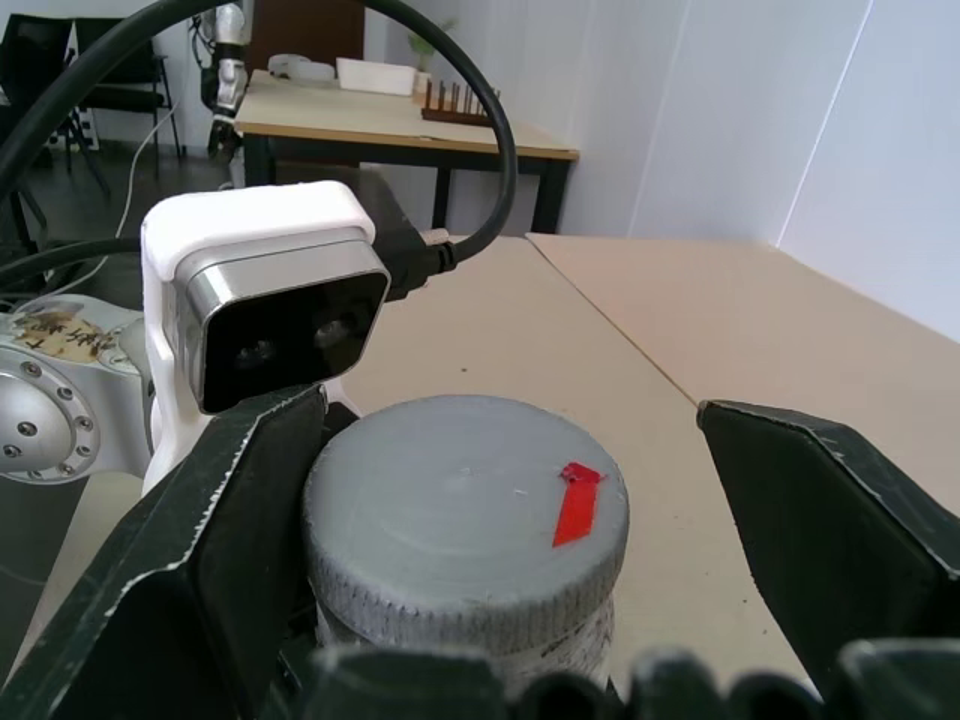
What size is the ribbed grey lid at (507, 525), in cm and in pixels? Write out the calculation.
Real size ~ 4.3 cm
Edges: (305, 525), (627, 525)
Apparent size = 627 - 305 = 322 px
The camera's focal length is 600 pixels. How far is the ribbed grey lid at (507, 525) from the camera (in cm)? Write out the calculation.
Distance = focal length * real size / apparent size = 600 * 4.3 / 322 = 8.0 cm
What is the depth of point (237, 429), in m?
0.075
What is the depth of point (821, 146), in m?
0.778
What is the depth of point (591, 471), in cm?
8.6
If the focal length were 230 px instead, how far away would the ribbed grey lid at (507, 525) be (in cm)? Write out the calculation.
Distance = focal length * real size / apparent size = 230 * 4.3 / 322 = 3.1 cm
